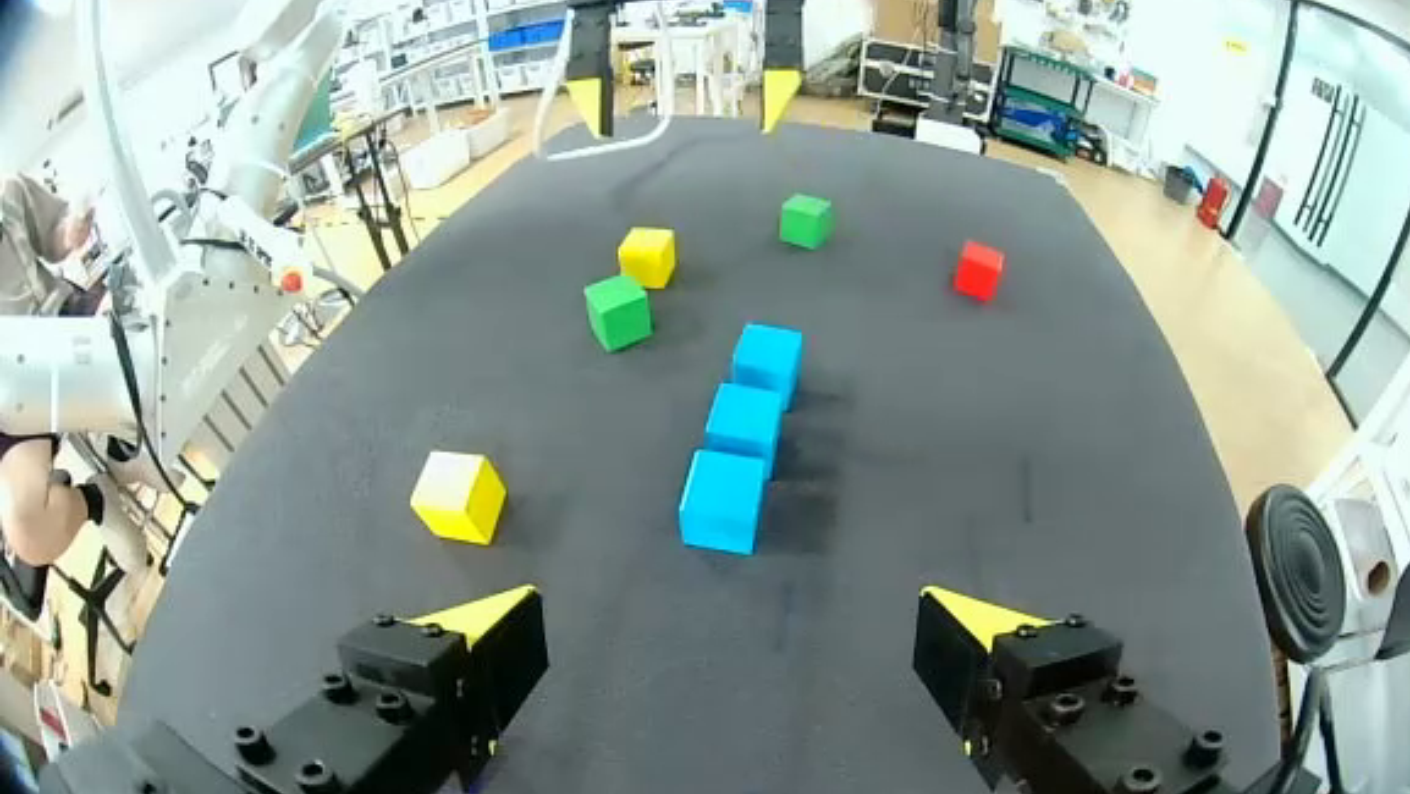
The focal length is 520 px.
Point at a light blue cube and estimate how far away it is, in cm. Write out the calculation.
Location: (724, 487)
Endpoints: (713, 547), (729, 456)
Apparent size = √((729 − 713)² + (547 − 456)²) = 92 px
Physical size ≈ 3.8 cm
Distance = focal length × physical size / apparent size = 520 × 3.8 / 92 = 21.5 cm
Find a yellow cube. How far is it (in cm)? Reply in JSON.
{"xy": [458, 494], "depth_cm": 19.1}
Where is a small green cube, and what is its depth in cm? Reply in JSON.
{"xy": [807, 213], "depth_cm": 36.1}
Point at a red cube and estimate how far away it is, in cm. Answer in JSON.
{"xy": [981, 267], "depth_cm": 32.9}
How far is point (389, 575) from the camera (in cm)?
19.2
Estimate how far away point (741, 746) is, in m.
0.16
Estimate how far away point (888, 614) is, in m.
0.20
